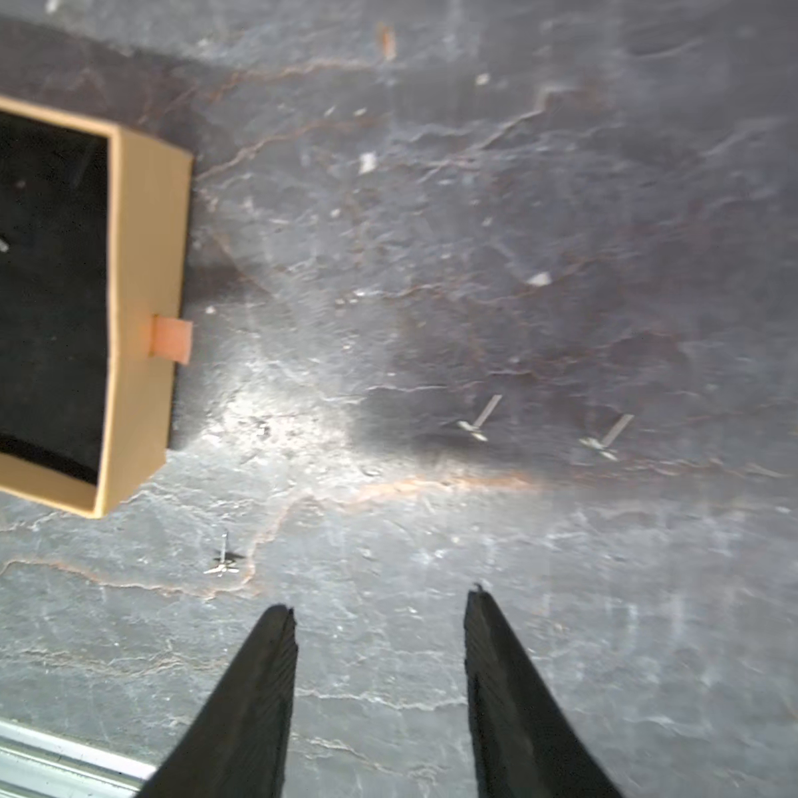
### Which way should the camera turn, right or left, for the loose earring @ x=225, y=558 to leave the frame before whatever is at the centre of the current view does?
right

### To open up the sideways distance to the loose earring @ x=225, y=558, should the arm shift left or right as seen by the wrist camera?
right

